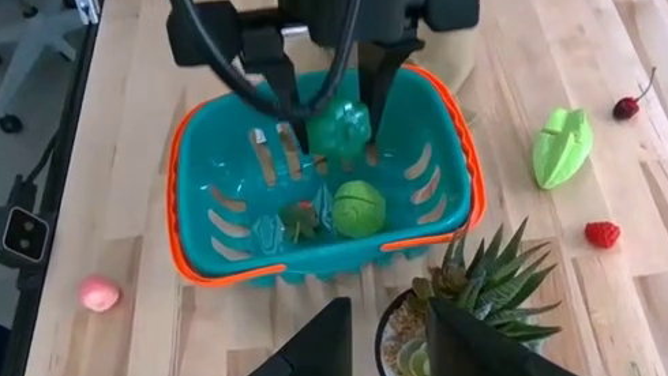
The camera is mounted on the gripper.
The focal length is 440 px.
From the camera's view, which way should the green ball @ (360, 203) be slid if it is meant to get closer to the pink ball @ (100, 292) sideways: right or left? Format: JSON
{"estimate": "left"}
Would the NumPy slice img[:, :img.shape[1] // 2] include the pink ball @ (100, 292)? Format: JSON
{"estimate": "yes"}
